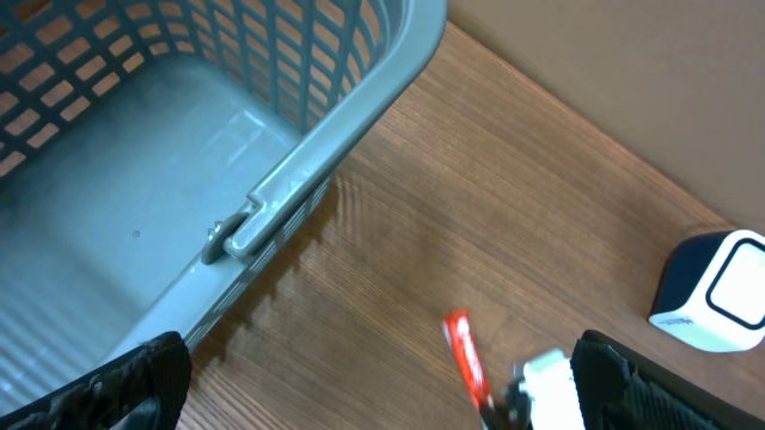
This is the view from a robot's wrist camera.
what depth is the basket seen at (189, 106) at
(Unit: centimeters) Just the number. 40.4
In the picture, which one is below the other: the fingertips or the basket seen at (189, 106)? the fingertips
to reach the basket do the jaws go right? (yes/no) no
